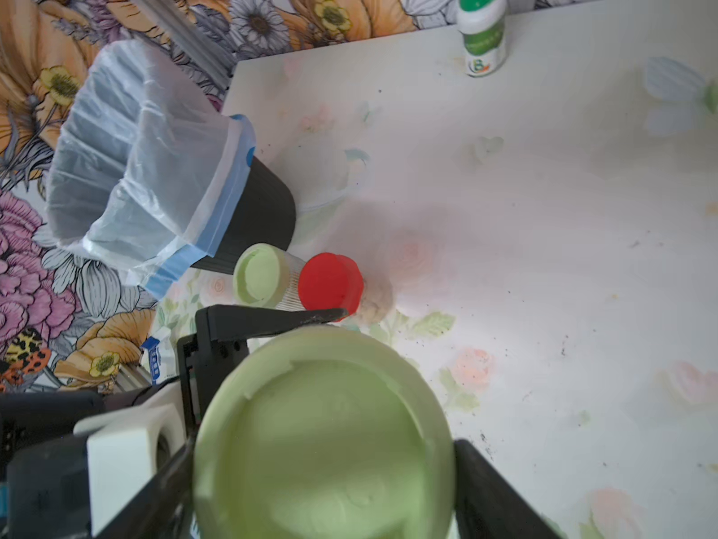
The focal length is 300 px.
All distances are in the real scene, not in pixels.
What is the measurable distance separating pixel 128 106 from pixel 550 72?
1.787ft

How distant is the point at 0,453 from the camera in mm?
119

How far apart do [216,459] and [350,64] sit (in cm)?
59.5

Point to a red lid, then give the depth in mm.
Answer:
[328, 283], 318 mm

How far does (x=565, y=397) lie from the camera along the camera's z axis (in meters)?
0.329

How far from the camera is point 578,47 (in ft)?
1.292

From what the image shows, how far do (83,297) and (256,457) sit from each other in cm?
73.2

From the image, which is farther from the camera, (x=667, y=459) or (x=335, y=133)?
(x=335, y=133)

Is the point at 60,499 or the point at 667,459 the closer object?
the point at 60,499

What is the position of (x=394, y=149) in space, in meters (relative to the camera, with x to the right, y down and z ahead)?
(0.049, -0.166, 0.468)

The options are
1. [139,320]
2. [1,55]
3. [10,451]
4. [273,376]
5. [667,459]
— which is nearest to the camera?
[273,376]

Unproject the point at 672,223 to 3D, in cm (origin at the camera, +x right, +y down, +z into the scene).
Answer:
(29.5, -4.0, 32.8)

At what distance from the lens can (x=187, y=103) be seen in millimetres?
315

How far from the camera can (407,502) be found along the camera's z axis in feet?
0.280

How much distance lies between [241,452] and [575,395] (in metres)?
0.355

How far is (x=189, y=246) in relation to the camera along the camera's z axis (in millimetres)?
314

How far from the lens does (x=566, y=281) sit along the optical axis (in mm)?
350

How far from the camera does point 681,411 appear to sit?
11.69 inches
